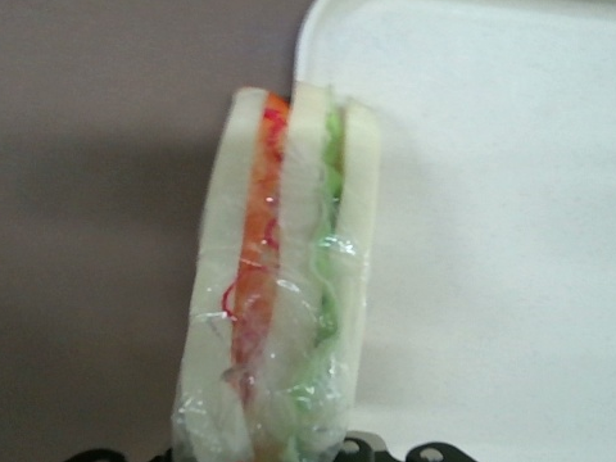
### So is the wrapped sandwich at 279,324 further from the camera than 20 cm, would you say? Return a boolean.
False

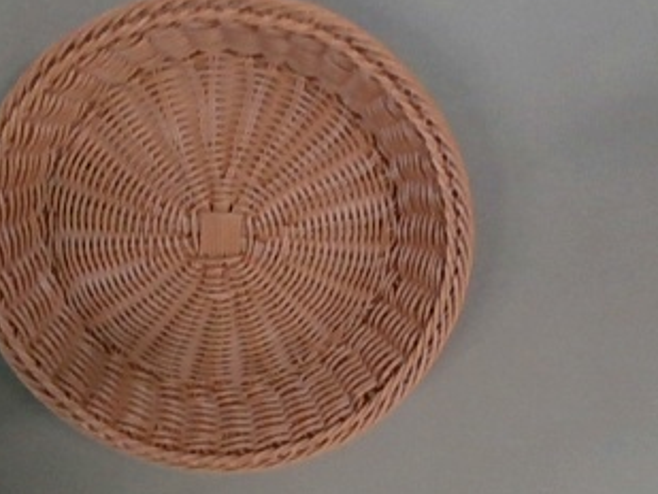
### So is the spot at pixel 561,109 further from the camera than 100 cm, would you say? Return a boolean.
False

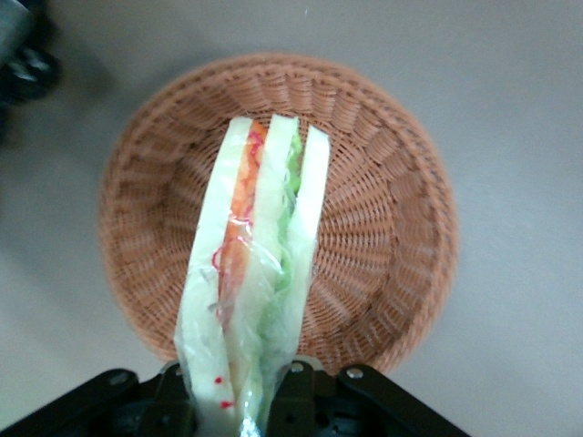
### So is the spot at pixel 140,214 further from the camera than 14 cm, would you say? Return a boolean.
True

